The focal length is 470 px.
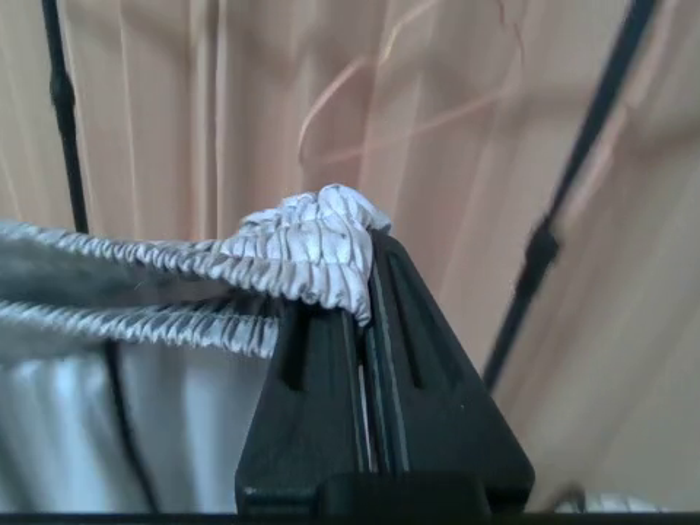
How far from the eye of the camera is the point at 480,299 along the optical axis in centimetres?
88.0

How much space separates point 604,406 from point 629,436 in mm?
88

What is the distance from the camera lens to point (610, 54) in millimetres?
600

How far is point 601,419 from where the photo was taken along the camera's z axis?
3.123ft

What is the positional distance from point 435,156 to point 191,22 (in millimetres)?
462

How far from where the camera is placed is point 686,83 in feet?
2.10

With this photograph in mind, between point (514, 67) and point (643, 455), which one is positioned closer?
point (514, 67)

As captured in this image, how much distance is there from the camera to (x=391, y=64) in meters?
0.72

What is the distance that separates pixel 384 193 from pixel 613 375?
0.54 metres

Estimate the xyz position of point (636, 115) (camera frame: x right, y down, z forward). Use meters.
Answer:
(0.388, -0.199, 0.669)

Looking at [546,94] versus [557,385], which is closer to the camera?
[546,94]

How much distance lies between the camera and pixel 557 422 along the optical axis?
987 mm

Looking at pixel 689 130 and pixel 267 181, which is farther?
pixel 267 181

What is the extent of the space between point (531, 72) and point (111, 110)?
2.542 ft

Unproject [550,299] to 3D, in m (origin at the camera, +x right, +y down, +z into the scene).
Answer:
(0.344, 0.064, 0.843)

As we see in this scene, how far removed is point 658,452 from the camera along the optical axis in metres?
0.95

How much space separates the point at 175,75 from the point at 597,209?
0.73 m

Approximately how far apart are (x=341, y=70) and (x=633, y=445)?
892 millimetres

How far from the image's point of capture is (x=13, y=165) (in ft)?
3.56

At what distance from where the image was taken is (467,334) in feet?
3.07

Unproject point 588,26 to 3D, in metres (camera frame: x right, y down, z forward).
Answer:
(0.303, -0.300, 0.623)
